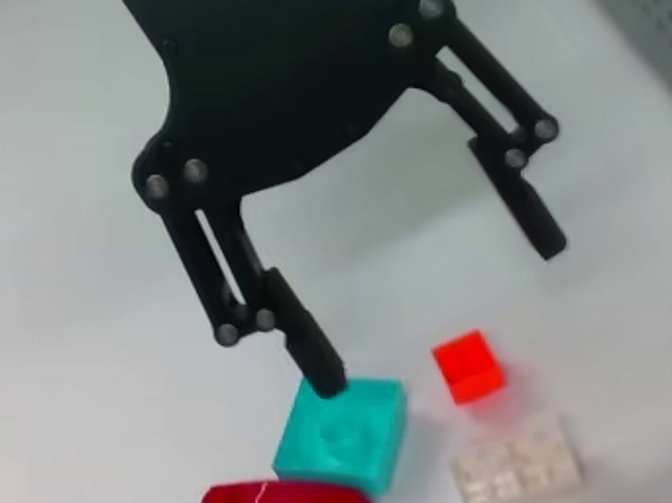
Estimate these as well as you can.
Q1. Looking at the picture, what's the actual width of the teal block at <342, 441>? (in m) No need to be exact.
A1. approximately 0.03 m

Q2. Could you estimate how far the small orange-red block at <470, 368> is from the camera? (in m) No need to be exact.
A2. approximately 0.34 m

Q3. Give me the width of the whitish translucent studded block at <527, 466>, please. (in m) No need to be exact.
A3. approximately 0.02 m

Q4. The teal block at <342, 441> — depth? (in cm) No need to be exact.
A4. approximately 33 cm

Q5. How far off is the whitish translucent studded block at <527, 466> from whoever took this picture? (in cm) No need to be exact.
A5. approximately 32 cm

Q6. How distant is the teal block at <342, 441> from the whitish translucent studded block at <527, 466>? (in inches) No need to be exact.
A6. approximately 2 in

